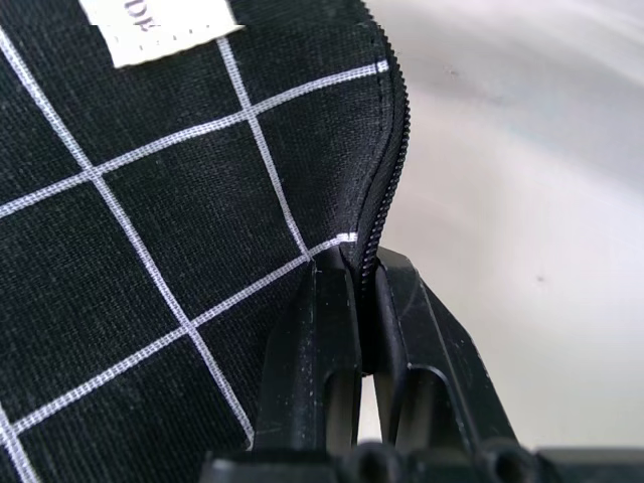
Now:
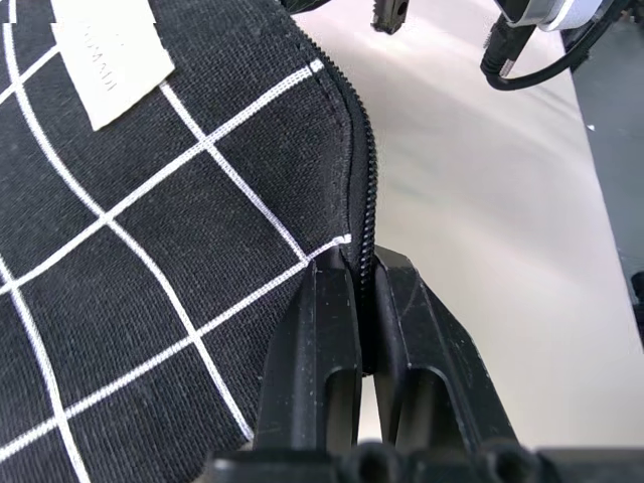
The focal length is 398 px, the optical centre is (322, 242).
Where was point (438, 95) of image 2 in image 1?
[559, 33]
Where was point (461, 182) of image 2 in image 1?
[584, 127]
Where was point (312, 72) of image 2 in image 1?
moved
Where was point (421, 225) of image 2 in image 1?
[538, 168]
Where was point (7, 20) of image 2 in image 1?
out of view
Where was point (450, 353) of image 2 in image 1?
on the gripper
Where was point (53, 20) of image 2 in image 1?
out of view
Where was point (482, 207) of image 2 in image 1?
[609, 155]
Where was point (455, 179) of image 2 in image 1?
[577, 123]
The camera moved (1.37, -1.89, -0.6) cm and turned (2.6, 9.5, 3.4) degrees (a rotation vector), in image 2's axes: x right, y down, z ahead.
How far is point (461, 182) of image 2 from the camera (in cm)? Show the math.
Same point in image 1: (584, 127)
Lens distortion: small
Corrected for the turn = (584, 127) rotated by (-2.6, -9.5, -3.4) degrees = (490, 143)
Disparity in y = 143 - 182 = -39 px
Pixels from centre = 143 - 242 = -99 px
Depth = (focal length * move down - pixels from centre * move ahead) / disparity = (398 * (-1.89) - (-99) * (-0.6)) / (-39) = (-752.22 - 59.4) / (-39) = -811.62 / (-39) = 20.8 cm
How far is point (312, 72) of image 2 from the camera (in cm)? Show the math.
Same point in image 1: it moved, so can't triangulate
Estimated depth ~ 10.2 cm
